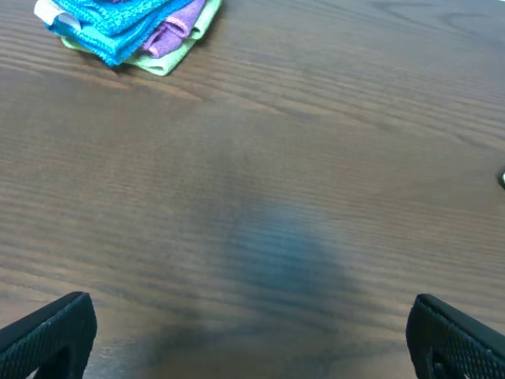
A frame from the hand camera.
If the photo were rotated a quarter turn clockwise, would the blue cloth at x=114, y=47 end up nearer the bottom or top?
Answer:
top
Facing the same way as the lens, would the purple cloth at x=165, y=40 be off to your right or left?
Answer:
left
